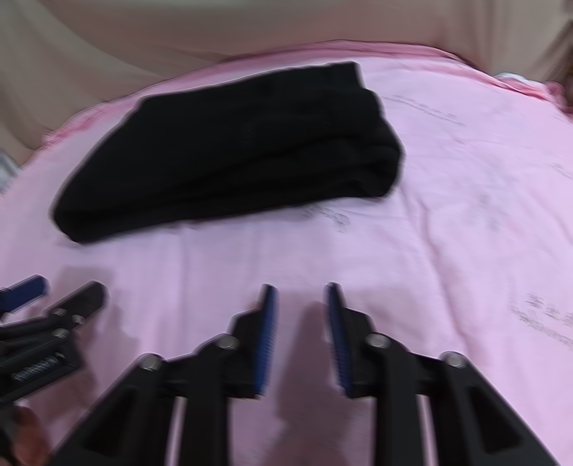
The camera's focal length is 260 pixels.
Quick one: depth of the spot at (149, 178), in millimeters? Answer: Looks like 171 mm.
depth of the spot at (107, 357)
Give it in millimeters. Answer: It's roughly 136 mm from the lens.
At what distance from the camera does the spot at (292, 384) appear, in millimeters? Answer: Estimated at 114 mm.
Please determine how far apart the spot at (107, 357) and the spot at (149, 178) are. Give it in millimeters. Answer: Close to 138 mm.
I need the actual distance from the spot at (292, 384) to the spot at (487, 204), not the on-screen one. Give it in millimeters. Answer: ~185 mm
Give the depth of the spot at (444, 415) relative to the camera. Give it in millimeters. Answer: Somewhere near 50 mm.
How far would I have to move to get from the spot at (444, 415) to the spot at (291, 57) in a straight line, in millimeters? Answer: 508 mm or so.
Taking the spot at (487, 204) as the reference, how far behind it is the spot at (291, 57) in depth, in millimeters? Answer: 238 mm.
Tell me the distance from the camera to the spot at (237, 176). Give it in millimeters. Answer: The depth is 158 mm.
